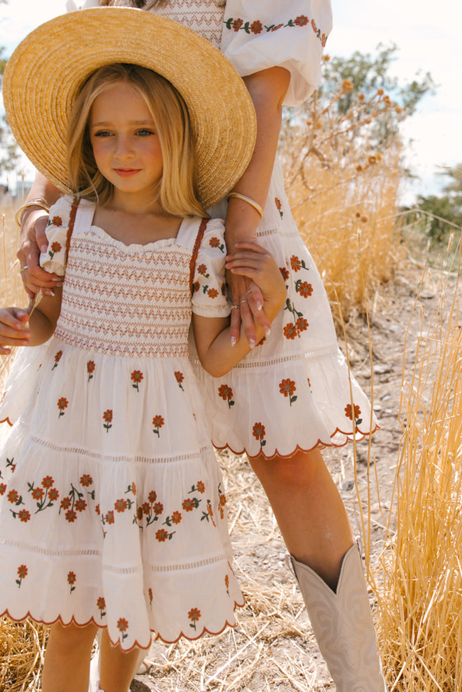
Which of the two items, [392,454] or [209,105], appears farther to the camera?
[392,454]

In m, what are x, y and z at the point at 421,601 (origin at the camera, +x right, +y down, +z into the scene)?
(0.42, 0.56, 1.61)

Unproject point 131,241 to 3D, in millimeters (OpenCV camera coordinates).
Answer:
(-179, -190, 1310)

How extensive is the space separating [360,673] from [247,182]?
3.16 feet

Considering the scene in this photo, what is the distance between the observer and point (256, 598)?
217 cm

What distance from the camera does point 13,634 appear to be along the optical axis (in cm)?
185

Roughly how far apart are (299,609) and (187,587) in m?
0.96

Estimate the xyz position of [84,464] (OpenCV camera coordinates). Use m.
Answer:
(-0.25, 0.20, 1.30)

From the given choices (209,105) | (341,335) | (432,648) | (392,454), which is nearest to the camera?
(209,105)

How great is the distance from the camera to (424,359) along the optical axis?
179 centimetres

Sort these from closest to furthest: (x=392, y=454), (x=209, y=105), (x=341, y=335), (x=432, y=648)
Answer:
(x=209, y=105) → (x=432, y=648) → (x=392, y=454) → (x=341, y=335)

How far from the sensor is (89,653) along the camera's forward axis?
135 centimetres

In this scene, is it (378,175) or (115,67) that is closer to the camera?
(115,67)

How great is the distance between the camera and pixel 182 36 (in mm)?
1211

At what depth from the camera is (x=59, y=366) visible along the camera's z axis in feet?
4.30

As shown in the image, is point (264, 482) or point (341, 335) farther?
point (341, 335)

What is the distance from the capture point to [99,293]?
1.30 meters

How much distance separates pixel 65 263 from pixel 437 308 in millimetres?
1133

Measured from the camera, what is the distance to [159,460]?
1.28m

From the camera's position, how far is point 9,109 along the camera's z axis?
4.65ft

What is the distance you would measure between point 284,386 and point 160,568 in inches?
14.9

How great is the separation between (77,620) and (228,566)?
27cm

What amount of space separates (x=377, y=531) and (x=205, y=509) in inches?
51.0
